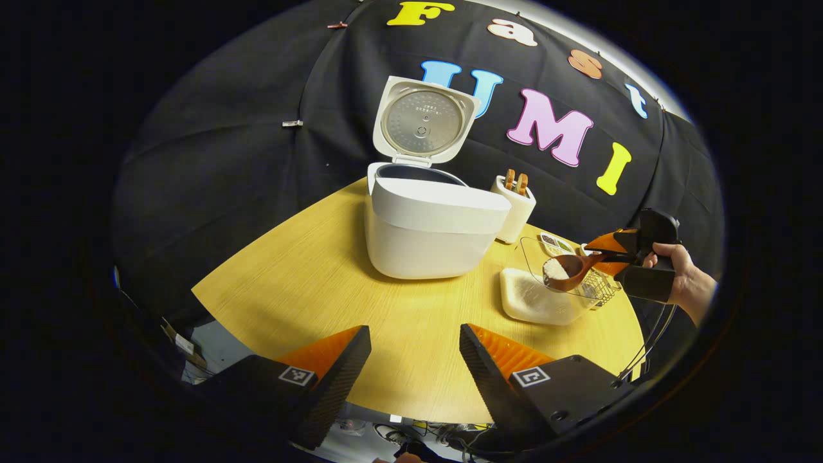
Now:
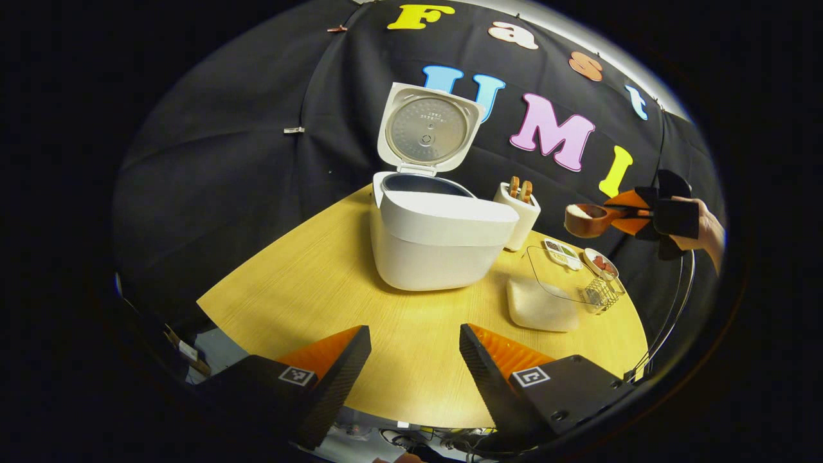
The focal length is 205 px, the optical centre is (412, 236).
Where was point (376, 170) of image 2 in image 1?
[372, 161]
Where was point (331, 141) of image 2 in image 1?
[328, 134]
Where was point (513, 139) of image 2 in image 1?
[510, 133]
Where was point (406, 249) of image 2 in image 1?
[398, 236]
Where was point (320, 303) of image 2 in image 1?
[312, 290]
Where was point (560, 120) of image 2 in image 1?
[558, 116]
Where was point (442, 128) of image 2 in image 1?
[437, 121]
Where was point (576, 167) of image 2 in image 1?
[573, 162]
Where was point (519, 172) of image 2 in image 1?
[516, 166]
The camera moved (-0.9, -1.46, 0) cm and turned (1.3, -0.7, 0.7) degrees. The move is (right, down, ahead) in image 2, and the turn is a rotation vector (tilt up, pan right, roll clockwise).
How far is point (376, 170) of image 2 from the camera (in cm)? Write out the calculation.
Match in image 1: (372, 161)
Lens distortion: too large to triangulate
Depth ≈ 79.2 cm
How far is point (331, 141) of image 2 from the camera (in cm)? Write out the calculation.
Match in image 1: (328, 134)
Lens distortion: too large to triangulate
Depth ≈ 73.1 cm
